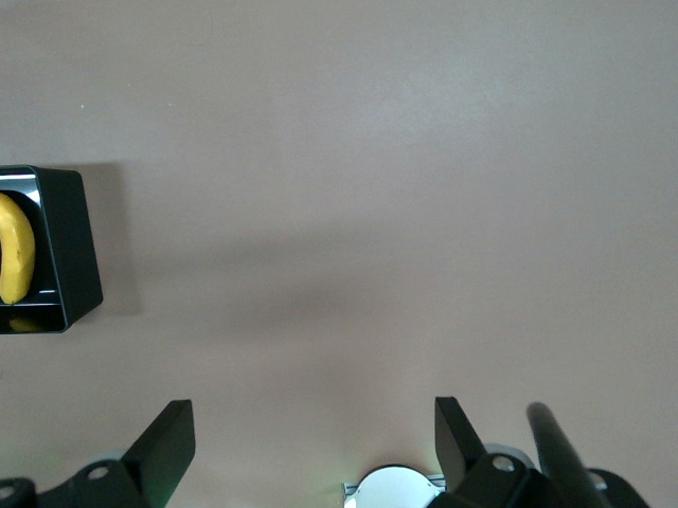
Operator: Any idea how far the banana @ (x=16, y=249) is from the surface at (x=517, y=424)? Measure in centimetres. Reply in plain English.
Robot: I'd say 86.2 cm.
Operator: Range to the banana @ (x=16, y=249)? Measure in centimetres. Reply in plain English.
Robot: Close to 62.6 cm.
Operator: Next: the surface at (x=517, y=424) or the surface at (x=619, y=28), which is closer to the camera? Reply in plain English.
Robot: The surface at (x=619, y=28) is closer to the camera.
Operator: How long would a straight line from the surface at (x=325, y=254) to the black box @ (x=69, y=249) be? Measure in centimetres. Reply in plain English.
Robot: I get 38.0 cm.
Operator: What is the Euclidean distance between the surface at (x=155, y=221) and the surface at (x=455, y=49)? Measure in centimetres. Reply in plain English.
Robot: They're about 52.3 cm apart.
